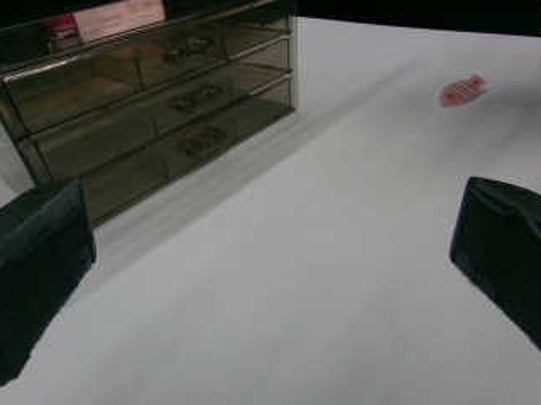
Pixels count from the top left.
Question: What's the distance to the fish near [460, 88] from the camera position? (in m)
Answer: 0.366 m.

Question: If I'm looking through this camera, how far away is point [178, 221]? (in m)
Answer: 0.233 m.

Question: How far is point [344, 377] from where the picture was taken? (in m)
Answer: 0.151 m.

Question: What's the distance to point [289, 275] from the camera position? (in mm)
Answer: 195 mm.

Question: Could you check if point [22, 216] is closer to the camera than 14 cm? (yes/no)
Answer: Yes.

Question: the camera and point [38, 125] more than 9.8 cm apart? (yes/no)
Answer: Yes.

